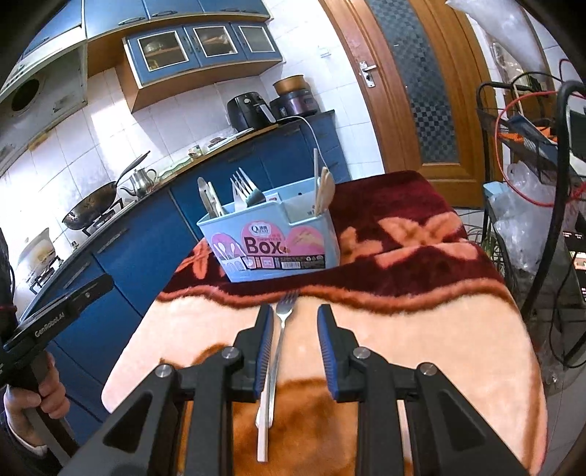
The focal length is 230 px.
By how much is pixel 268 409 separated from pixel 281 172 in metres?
1.128

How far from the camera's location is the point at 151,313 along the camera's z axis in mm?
379

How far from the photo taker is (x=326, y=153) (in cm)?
138.6

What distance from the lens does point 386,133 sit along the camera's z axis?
1.165m

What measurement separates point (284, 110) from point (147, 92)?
88.8cm

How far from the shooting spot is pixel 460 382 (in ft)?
0.395

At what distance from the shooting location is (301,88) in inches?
47.79

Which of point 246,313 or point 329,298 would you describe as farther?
point 246,313

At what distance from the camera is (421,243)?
11.09 inches

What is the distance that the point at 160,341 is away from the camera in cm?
29.8

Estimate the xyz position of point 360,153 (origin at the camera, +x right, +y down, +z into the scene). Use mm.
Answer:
(488, -733, 1474)

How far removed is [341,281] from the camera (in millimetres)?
272

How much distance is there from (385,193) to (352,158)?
128.5 cm

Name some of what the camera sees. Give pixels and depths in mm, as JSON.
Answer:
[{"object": "white utensil", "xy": [263, 431], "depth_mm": 146}, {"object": "blanket", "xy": [421, 329], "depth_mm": 177}, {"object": "fork", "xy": [284, 309], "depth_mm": 256}]

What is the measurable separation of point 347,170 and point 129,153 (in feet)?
4.950

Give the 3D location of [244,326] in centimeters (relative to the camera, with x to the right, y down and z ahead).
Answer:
(-6.2, 9.1, 26.8)

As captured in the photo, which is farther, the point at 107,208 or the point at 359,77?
the point at 359,77

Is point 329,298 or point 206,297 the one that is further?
point 206,297
